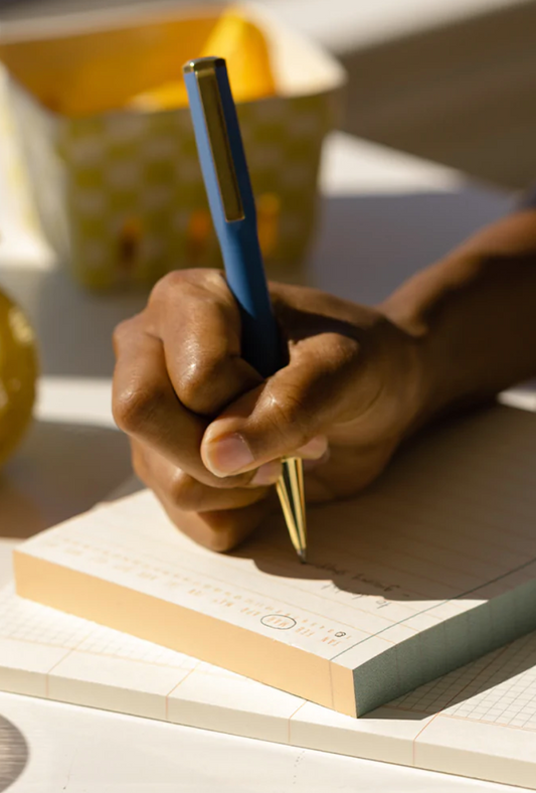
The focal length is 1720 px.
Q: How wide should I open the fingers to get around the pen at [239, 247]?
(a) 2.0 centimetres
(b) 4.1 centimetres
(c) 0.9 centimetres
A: (c) 0.9 centimetres
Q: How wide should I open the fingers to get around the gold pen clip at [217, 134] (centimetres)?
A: 0.4 centimetres
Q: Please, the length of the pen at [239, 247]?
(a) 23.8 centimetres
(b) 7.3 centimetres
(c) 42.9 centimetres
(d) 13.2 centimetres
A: (d) 13.2 centimetres
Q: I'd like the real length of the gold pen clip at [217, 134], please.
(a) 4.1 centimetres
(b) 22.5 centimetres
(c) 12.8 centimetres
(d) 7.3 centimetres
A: (a) 4.1 centimetres
